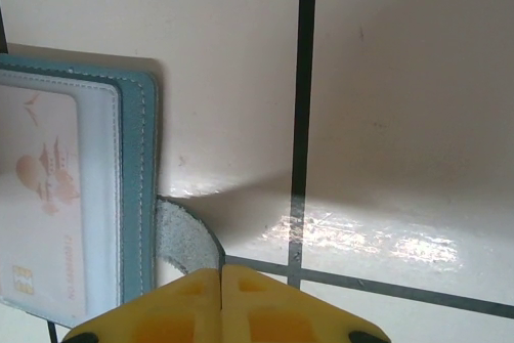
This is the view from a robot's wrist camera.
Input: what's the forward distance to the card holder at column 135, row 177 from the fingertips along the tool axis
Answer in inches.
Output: 1.6 inches
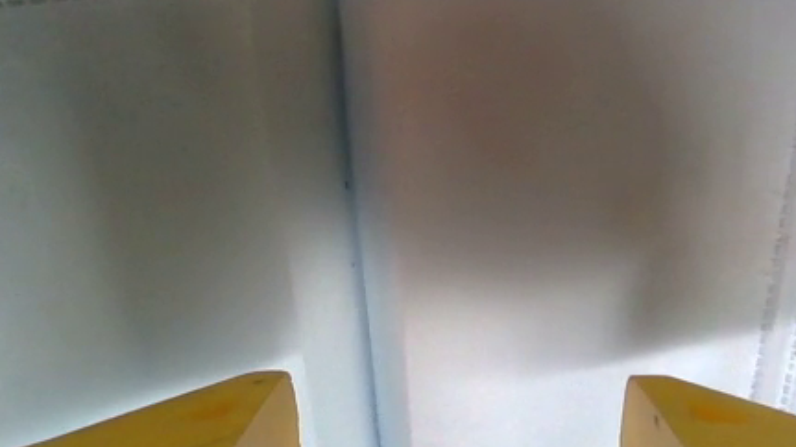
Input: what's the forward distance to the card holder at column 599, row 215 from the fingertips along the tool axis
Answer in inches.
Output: 0.6 inches
